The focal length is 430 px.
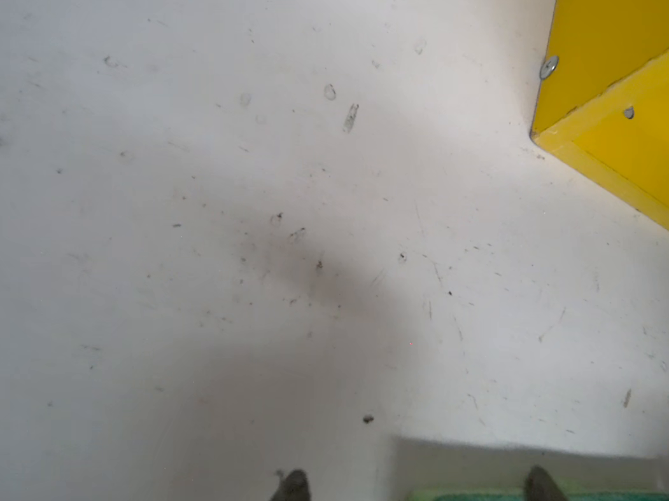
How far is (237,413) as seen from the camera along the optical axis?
0.412 feet

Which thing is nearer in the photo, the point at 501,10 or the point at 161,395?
the point at 161,395

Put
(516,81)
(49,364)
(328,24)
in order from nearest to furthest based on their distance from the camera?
(49,364) < (328,24) < (516,81)

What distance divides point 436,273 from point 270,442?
73 mm

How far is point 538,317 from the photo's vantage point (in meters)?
0.159

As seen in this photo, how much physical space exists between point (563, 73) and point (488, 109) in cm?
3.7

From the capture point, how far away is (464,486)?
0.139 m

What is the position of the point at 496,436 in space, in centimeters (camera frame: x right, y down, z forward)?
(5.8, 6.2, 14.5)

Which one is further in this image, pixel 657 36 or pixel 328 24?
pixel 328 24

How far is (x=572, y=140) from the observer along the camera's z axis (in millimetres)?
168

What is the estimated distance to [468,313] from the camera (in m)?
0.151

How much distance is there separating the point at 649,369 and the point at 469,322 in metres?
0.098

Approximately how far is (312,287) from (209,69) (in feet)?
0.234

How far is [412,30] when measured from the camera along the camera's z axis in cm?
17.0

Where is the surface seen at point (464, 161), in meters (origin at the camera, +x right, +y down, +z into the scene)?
(0.052, -0.033, 0.164)

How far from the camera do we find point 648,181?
0.178 meters

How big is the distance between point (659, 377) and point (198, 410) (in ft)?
0.619

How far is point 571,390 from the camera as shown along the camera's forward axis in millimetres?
157

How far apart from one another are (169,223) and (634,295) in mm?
191

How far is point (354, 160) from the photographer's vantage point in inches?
5.94

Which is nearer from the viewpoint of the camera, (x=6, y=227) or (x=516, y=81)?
(x=6, y=227)

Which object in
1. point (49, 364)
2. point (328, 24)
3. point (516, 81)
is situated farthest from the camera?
point (516, 81)

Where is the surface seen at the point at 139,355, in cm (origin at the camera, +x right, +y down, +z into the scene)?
(-4.8, 2.5, 12.2)
